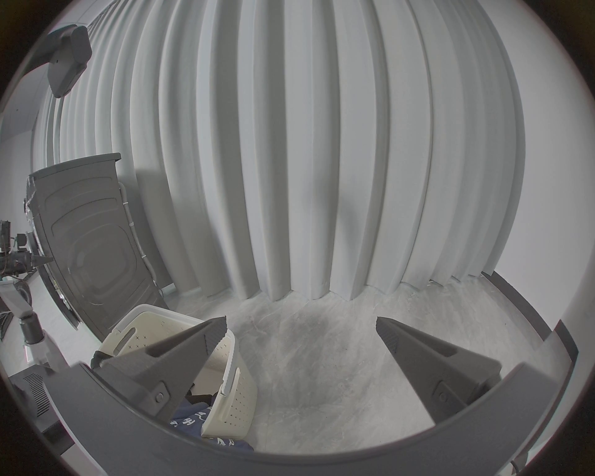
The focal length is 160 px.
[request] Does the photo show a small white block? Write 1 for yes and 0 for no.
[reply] 0
[request] At which pixel can you see the basket, and how far away, in millimetres? (Use 'absent' if it's out of view.)
[reply] column 229, row 377, 223 mm
